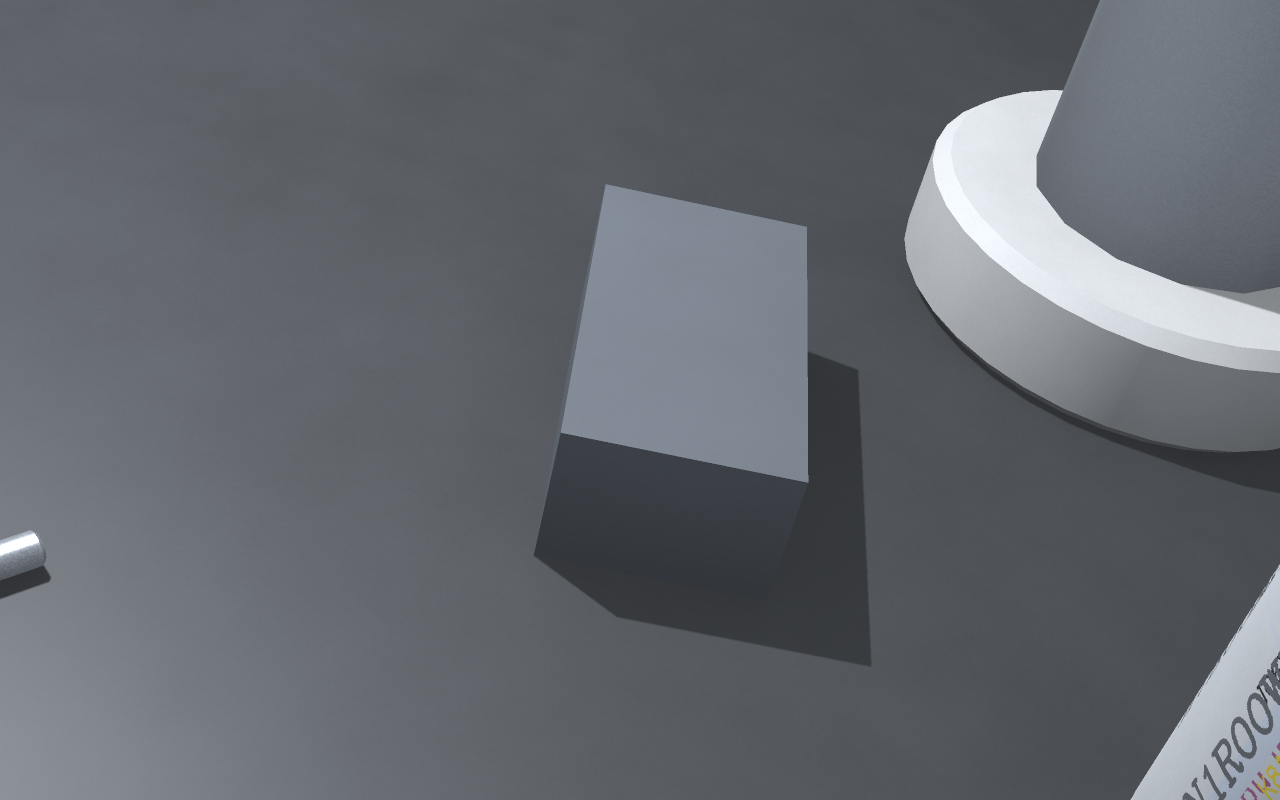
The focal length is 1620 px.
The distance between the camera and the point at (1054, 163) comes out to 44.2 centimetres.
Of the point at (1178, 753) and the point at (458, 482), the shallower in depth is the point at (1178, 753).
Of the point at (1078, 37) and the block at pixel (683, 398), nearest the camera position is the block at pixel (683, 398).
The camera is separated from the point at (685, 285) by 37.8 centimetres.
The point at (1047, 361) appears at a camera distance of 42.2 centimetres.
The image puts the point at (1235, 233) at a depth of 41.5 centimetres.
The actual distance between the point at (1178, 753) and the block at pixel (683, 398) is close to 12.2 centimetres.
